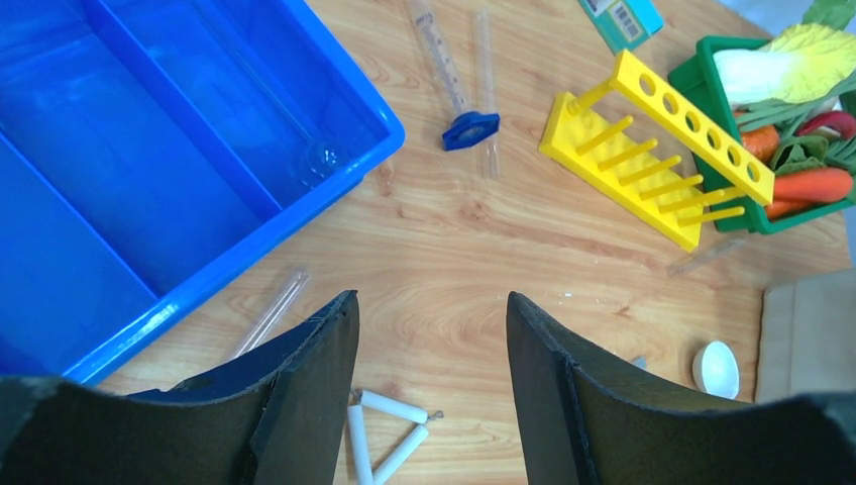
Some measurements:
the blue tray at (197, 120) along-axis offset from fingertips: 14.4 centimeters
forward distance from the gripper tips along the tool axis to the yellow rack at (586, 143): 27.5 centimeters
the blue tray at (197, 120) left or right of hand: left
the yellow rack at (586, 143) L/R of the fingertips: right
